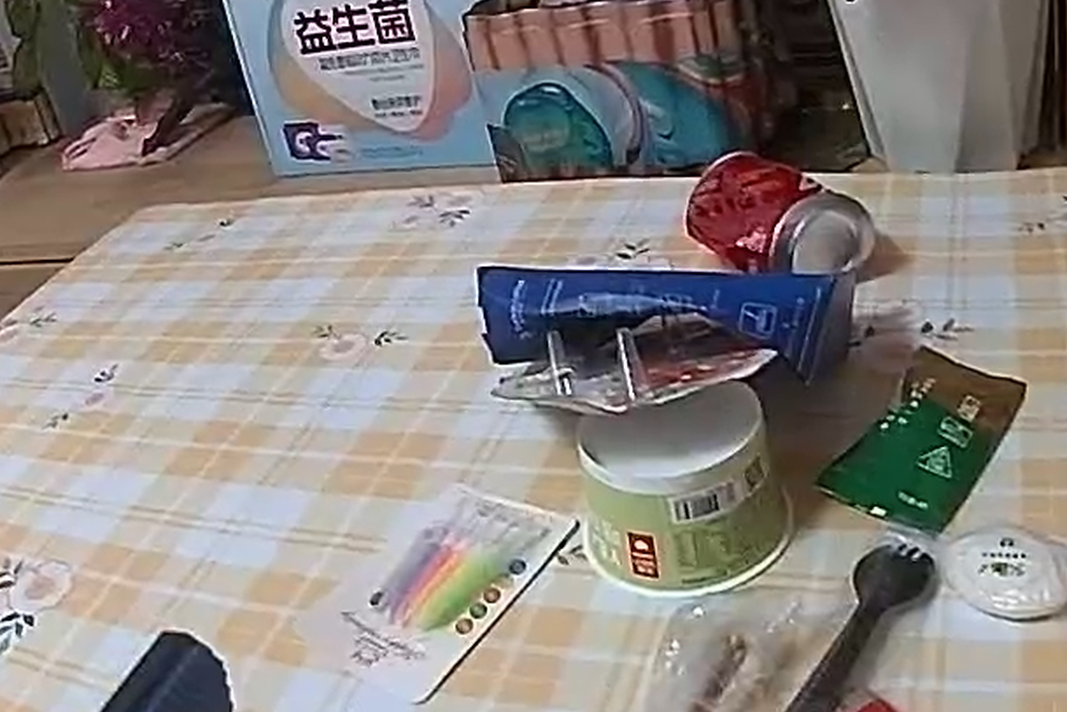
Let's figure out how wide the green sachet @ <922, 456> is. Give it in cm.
Approximately 4.8 centimeters.
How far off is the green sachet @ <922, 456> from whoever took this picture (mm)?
Approximately 437 millimeters.
